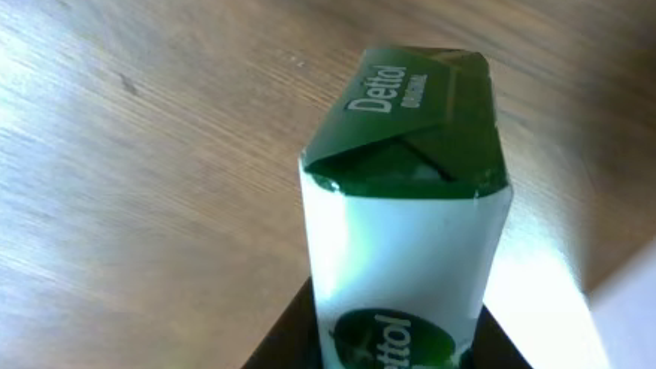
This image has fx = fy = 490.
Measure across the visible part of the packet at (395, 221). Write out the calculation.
True size ≈ 2.5 cm
Edges: (305, 221), (505, 221)
Apparent size = 505 - 305 = 200 px
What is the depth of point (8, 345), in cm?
24.1
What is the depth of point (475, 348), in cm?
6.4
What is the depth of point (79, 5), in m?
0.164
